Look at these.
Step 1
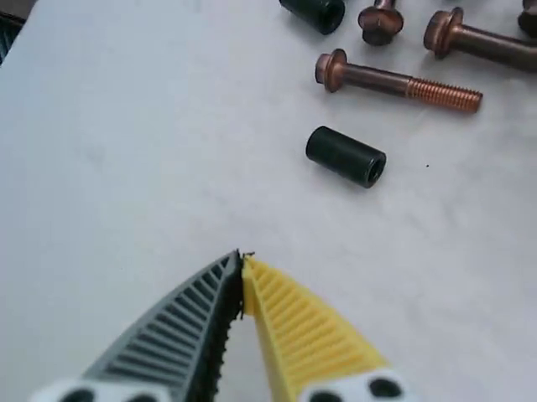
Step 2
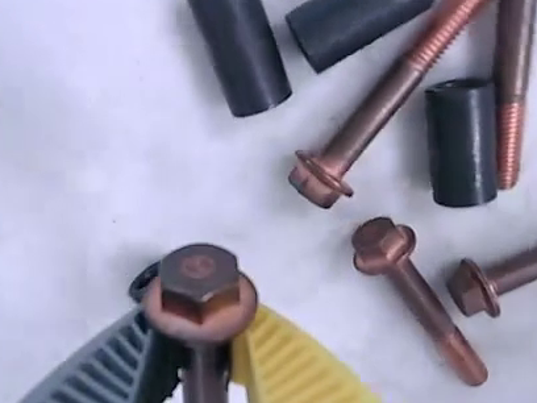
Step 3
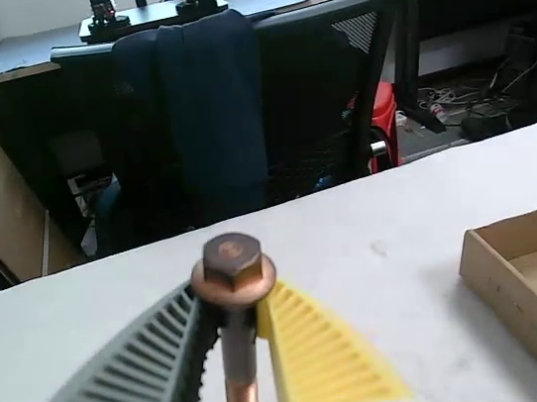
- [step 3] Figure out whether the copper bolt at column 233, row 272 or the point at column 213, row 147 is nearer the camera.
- the copper bolt at column 233, row 272
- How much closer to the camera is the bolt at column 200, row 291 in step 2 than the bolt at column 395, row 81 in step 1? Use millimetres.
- 67 mm
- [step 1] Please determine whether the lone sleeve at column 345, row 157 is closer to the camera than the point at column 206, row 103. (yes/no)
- yes
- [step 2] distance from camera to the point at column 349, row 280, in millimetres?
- 193 mm
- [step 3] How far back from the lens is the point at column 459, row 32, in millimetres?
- 2511 mm
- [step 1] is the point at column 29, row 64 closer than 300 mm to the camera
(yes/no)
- no
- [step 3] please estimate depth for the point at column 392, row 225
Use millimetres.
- 528 mm
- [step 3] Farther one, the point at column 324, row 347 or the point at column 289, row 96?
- the point at column 289, row 96
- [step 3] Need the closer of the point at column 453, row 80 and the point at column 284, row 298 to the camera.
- the point at column 284, row 298
